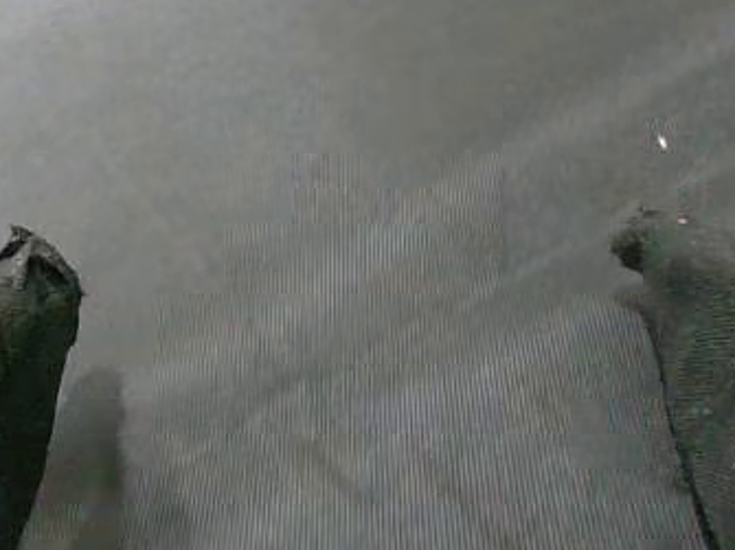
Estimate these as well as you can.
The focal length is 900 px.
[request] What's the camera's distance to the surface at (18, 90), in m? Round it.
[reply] around 0.16 meters
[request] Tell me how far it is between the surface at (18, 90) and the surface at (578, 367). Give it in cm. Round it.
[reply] around 11 centimeters
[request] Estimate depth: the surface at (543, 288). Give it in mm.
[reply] around 122 millimeters
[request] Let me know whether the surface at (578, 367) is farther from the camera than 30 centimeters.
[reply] no
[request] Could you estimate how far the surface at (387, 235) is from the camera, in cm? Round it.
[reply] around 13 centimeters
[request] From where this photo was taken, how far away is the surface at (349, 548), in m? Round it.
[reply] around 0.10 meters
